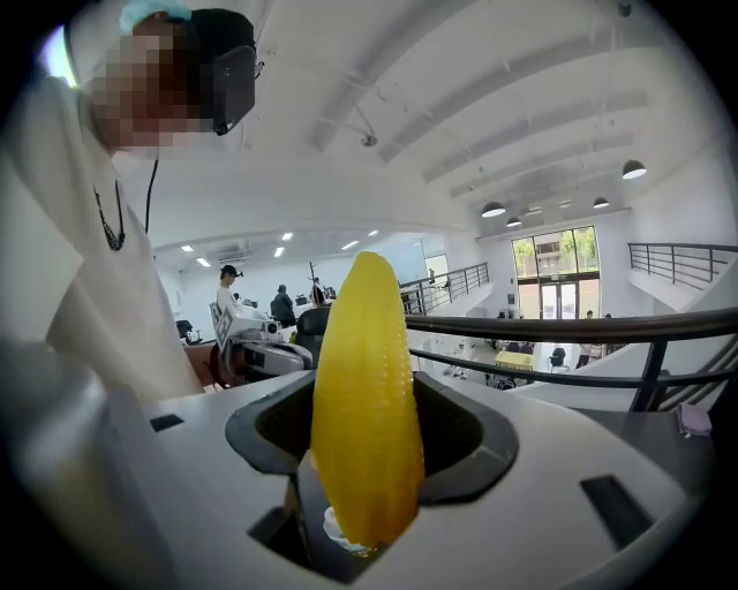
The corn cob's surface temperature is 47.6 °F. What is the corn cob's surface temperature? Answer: The corn cob's surface temperature is 47.6 °F.
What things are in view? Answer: Yellow corn cob, gripper, people, railings, hanging lamps, glass doors
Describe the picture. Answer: A yellow corn cob stands upright in front of a gripper in a bright white hall, with a person in a headset at the left and railings and other people behind.
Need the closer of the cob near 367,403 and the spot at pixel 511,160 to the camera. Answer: The cob near 367,403.
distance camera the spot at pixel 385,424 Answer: Approximately 8 centimetres.
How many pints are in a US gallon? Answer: 8 pints
